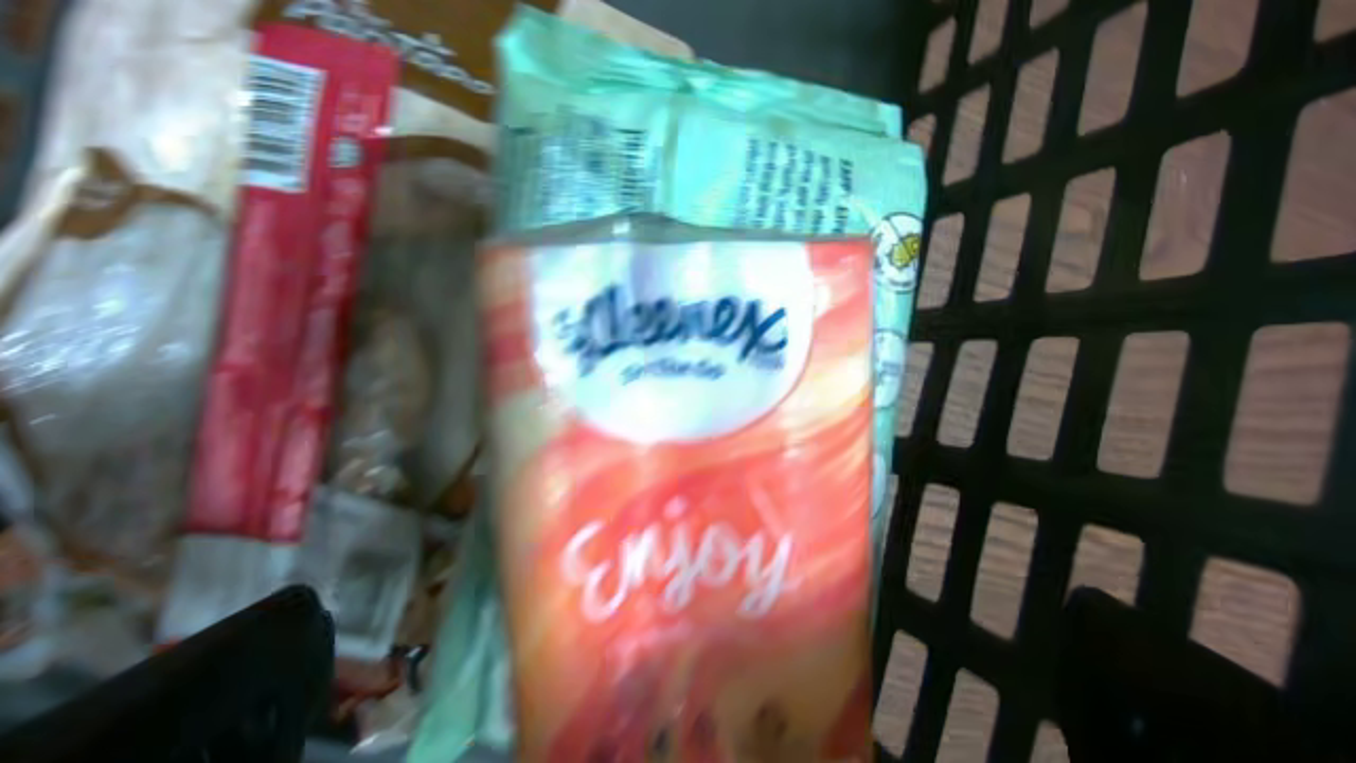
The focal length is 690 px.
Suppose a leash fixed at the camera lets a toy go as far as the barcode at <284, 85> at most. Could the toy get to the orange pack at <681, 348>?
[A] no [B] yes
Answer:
B
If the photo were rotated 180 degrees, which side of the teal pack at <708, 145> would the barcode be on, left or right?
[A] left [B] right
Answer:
B
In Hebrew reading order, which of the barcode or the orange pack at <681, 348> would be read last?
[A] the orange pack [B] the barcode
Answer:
B
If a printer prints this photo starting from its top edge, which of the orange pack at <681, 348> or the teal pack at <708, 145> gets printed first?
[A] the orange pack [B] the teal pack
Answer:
B
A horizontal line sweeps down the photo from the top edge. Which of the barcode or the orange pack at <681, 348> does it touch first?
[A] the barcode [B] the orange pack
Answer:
A
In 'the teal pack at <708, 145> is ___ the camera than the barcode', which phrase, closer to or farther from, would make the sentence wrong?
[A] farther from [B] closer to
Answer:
A
